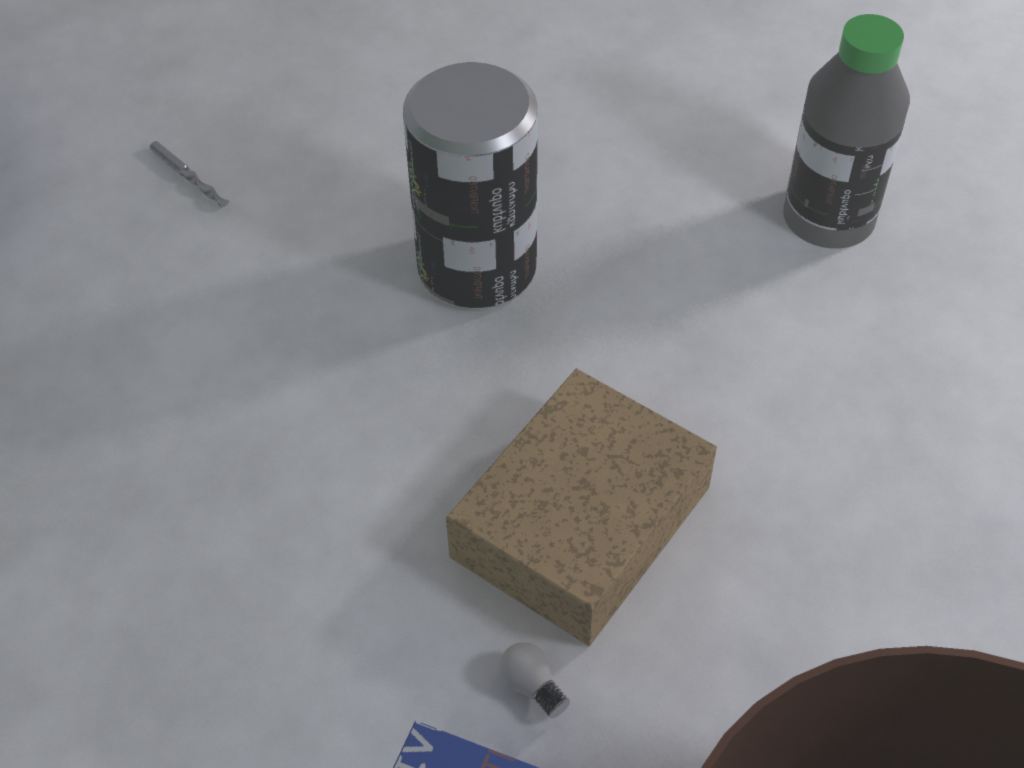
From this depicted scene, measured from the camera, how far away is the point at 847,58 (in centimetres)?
71.0

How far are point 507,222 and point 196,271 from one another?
0.617ft

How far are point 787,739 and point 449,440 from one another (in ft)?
0.795

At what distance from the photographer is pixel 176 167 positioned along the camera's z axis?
832 millimetres

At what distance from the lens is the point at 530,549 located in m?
0.638

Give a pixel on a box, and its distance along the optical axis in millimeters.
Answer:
(580, 504), 652 millimeters

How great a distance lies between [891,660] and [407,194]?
41.9cm

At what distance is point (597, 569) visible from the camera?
2.072 ft

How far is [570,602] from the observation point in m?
0.630

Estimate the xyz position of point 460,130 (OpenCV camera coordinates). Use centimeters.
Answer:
(-2.5, -12.1, 68.0)

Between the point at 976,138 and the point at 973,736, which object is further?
the point at 976,138

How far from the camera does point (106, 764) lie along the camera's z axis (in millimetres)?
619

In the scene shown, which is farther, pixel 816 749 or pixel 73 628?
pixel 73 628

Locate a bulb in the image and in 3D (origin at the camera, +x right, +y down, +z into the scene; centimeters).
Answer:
[532,677], at (0.9, 12.8, 62.2)

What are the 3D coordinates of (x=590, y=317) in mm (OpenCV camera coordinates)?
(42, -36, 768)

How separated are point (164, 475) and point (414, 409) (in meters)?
0.129

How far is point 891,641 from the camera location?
0.651m

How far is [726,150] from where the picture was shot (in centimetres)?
84.4
